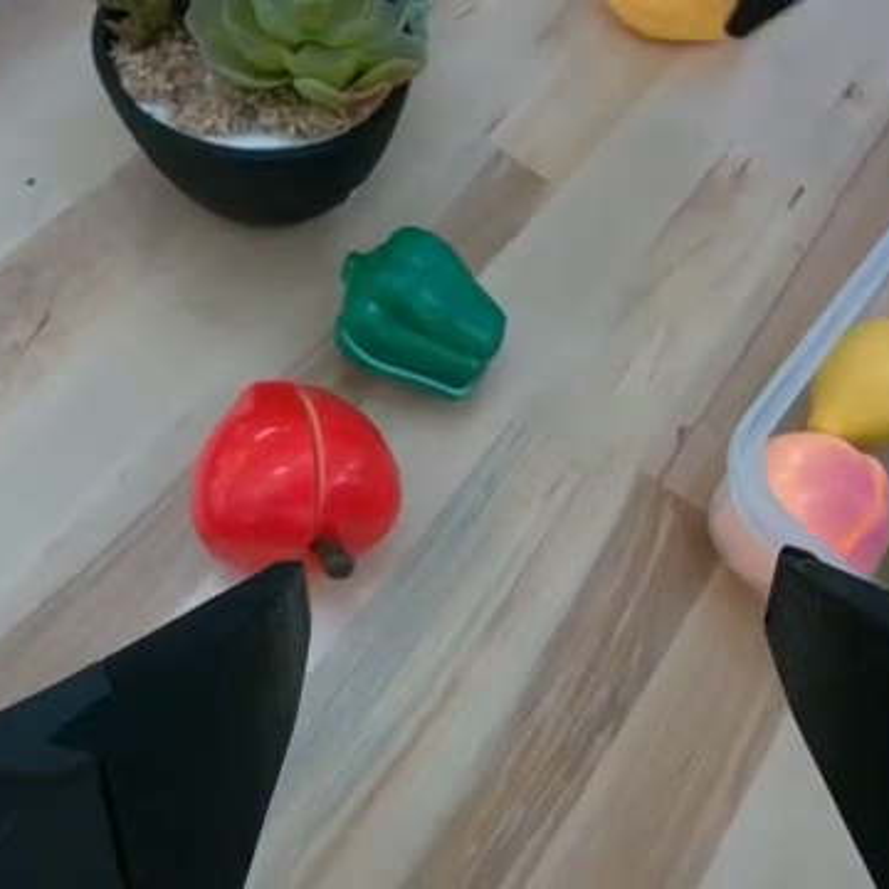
- If the picture loses rows of pixels from its top, does the green pepper at column 421, row 322 outlast the red toy fruit at column 295, row 497?
= no
- If a gradient fades the image to black at its top edge, which of the red toy fruit at column 295, row 497 or the green pepper at column 421, row 322 would be dimmed more?
= the green pepper
- Suppose a camera move to centre the red toy fruit at column 295, row 497 is too large. Which side of centre will the red toy fruit at column 295, row 497 end up on, left or right?
= right
